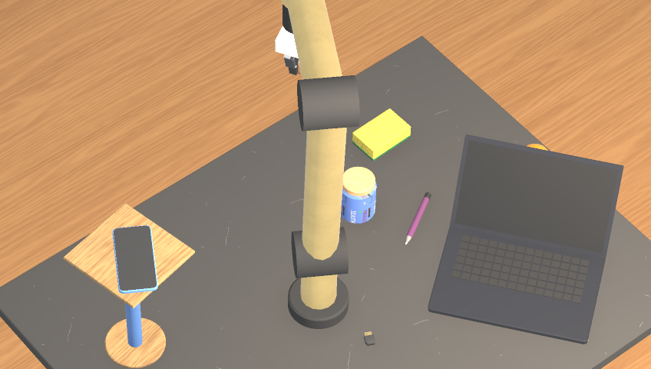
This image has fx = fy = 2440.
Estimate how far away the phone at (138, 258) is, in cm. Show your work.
Actual span ≈ 7.2 cm
Edges: (115, 261), (153, 257)
Apparent span = sqrt((153 - 115)^2 + (261 - 257)^2) = 38 px
Distance = focal length * actual span / apparent span = 2440 * 7.2 / 38 = 462.3 cm
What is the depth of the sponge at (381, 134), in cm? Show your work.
Actual span ≈ 11.3 cm
Edges: (359, 149), (403, 120)
Apparent span = sqrt((403 - 359)^2 + (149 - 120)^2) = 53 px
Distance = focal length * actual span / apparent span = 2440 * 11.3 / 53 = 520.2 cm
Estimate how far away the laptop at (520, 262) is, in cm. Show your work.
Actual span ≈ 36.8 cm
Edges: (507, 327), (544, 150)
Apparent span = sqrt((544 - 507)^2 + (327 - 150)^2) = 181 px
Distance = focal length * actual span / apparent span = 2440 * 36.8 / 181 = 496.1 cm
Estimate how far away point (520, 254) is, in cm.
496.8
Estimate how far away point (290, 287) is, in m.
4.88
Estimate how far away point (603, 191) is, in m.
4.92
